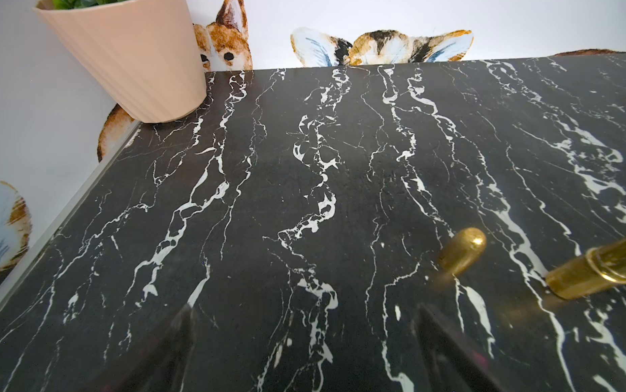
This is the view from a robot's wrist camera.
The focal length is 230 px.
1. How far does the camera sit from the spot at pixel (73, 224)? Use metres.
Looking through the camera, the spot at pixel (73, 224) is about 0.208 m away.
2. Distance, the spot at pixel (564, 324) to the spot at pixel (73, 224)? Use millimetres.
Straight-line distance, the spot at pixel (564, 324) to the spot at pixel (73, 224): 393 mm.
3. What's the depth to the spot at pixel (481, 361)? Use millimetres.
The spot at pixel (481, 361) appears at a camera distance of 68 mm.
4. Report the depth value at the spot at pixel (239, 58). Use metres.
Looking through the camera, the spot at pixel (239, 58) is about 0.365 m away.
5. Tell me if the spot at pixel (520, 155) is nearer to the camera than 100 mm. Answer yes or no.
no
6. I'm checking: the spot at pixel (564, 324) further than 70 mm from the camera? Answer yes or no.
yes
